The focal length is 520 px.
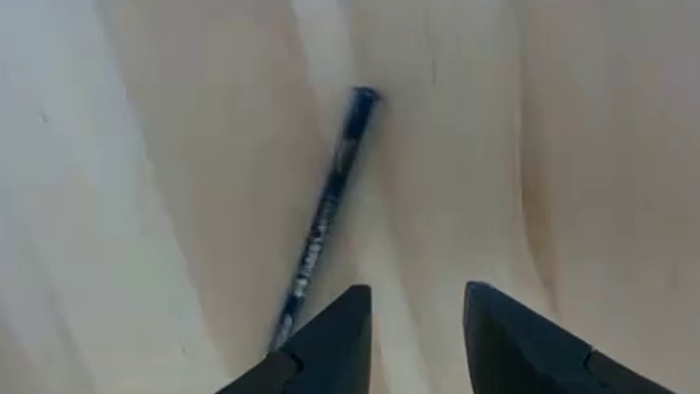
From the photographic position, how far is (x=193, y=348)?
5.51 inches

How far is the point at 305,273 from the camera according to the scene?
0.127 metres

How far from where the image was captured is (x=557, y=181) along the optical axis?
0.364 feet

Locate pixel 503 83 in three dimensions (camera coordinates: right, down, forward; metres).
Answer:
(0.032, -0.024, 0.108)

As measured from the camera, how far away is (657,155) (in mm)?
106

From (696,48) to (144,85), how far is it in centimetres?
11.8

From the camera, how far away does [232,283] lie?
0.435ft

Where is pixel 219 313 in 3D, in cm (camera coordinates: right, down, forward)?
(-3.4, 3.1, 13.6)

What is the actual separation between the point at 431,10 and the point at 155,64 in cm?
6.4

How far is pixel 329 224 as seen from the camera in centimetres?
12.2

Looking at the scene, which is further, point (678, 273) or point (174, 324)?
point (174, 324)

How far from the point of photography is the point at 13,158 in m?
0.136

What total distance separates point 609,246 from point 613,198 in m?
0.011

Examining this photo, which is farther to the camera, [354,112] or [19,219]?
[19,219]

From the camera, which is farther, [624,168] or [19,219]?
[19,219]

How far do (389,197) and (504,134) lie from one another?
0.029 m

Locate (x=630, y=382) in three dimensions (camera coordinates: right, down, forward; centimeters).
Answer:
(3.6, 2.4, 6.4)

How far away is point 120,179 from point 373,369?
8.0 centimetres

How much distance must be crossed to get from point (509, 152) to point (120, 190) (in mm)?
95

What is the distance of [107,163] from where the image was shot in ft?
0.430

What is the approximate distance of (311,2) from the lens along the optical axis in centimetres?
11.2
